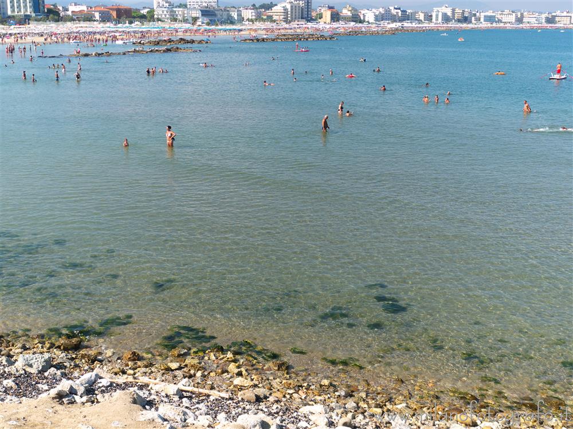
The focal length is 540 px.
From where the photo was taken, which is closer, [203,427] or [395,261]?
[203,427]

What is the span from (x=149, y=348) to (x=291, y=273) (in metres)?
5.31

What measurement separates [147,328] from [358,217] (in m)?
10.0

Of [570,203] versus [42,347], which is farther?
[570,203]

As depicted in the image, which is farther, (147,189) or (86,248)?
(147,189)

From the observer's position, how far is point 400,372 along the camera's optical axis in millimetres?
12250

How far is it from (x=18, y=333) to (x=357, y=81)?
189 feet

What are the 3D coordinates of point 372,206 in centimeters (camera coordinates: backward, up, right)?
(-2231, 32, 353)

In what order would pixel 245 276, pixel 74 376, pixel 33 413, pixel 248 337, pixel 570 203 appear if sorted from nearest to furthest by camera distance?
pixel 33 413 → pixel 74 376 → pixel 248 337 → pixel 245 276 → pixel 570 203

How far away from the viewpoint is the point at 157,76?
71188 millimetres

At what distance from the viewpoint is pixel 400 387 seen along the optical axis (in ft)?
38.2

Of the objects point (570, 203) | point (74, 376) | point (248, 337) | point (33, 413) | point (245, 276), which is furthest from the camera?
point (570, 203)

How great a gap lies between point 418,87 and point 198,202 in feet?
144

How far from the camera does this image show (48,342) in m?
13.1

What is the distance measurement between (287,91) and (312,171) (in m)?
30.9

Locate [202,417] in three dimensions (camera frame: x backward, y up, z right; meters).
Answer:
(-9.39, -3.50, -1.45)

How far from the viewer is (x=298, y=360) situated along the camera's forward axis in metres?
12.7

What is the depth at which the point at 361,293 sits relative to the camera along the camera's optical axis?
1562 cm

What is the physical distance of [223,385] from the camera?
37.0 ft

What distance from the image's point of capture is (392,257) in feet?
58.4

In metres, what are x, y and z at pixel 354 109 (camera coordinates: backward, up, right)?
(-45.12, 8.72, 5.68)

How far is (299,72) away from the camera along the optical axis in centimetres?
7681

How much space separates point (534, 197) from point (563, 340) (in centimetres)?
1154
